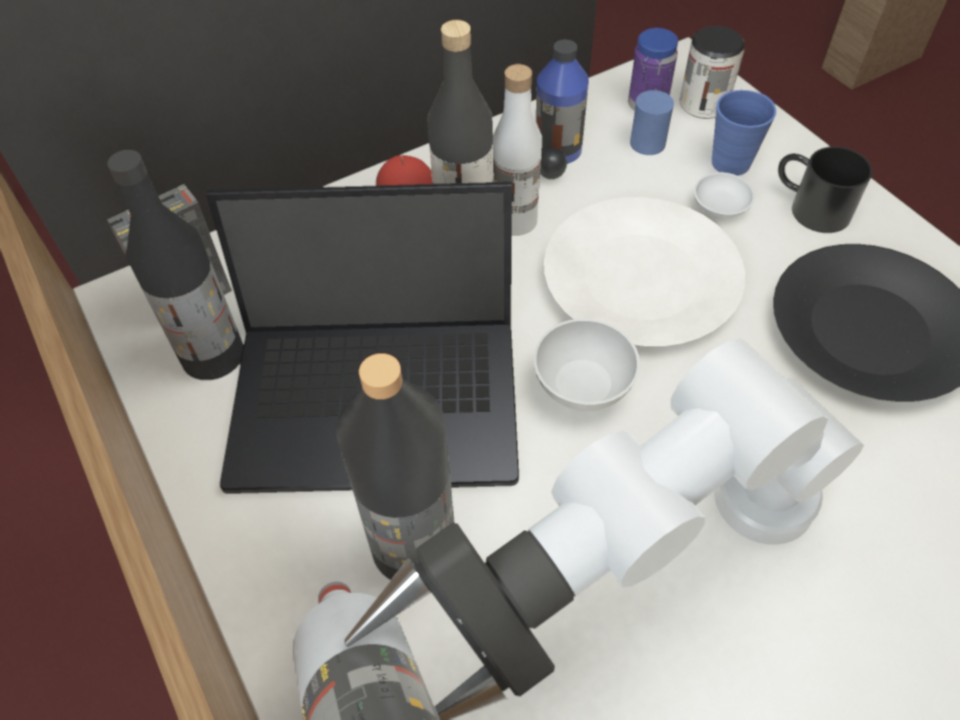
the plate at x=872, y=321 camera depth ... 1040 millimeters
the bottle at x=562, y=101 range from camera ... 1131 millimeters
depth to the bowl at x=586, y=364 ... 1010 millimeters
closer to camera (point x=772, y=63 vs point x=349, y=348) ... Point x=349, y=348
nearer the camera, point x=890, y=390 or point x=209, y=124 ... Point x=890, y=390
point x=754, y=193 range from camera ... 1148 millimeters
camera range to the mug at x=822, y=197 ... 1090 millimeters
